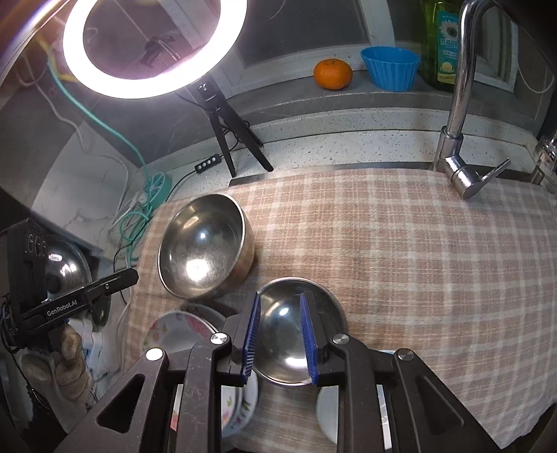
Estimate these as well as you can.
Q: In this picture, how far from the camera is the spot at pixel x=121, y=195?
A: Maybe 0.527 m.
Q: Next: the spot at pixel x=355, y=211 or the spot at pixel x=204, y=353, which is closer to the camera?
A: The spot at pixel x=204, y=353, by the look of it.
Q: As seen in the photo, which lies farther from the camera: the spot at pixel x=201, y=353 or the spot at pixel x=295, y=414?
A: The spot at pixel x=295, y=414.
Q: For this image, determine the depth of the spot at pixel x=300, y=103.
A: I'd say 0.355 m.
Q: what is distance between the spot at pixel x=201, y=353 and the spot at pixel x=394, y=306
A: That's roughly 0.221 m.
